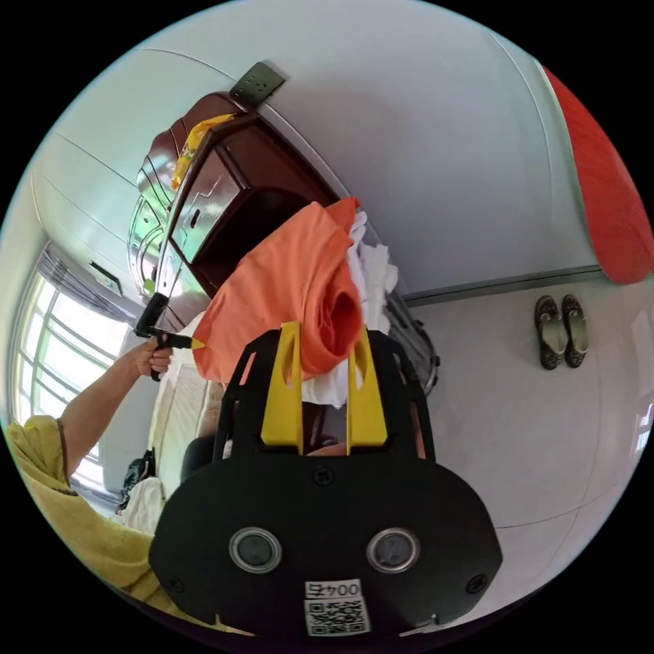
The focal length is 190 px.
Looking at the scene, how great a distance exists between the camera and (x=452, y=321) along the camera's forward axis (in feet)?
2.014

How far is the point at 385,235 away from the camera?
488 mm

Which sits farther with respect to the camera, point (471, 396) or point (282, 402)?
point (471, 396)

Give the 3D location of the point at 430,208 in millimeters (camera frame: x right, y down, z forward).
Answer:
(264, -312, 376)

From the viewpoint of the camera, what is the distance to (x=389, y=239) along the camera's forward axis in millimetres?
498

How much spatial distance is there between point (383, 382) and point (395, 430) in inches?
0.86

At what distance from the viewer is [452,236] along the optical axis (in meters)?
0.424

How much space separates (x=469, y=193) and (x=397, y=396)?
0.528m

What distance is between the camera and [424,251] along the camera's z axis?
1.654 feet

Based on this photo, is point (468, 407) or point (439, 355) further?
point (439, 355)

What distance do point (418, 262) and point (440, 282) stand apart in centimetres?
12.4

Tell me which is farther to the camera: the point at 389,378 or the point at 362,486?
the point at 389,378

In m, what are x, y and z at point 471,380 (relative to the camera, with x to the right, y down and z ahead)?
(0.464, 0.150, 0.492)

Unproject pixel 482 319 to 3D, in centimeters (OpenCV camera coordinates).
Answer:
(55.5, -4.9, 53.8)

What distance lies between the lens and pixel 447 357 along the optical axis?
0.578 metres

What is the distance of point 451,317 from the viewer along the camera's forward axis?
0.623 m

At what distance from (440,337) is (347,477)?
712mm

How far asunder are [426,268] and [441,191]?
26.8 centimetres

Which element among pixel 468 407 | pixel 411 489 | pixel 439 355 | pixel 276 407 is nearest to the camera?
pixel 411 489

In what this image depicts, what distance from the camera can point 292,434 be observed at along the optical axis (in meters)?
0.062

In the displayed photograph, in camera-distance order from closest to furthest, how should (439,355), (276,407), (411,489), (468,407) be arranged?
(411,489)
(276,407)
(468,407)
(439,355)

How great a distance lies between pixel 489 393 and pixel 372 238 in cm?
58.0

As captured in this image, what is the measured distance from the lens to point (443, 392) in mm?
539
